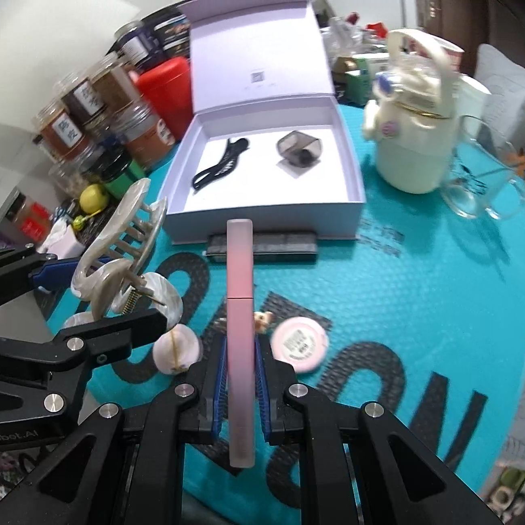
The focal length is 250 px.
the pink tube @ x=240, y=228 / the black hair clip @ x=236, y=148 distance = 26.2 centimetres
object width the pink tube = 1.2 centimetres
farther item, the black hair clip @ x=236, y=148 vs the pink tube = The black hair clip
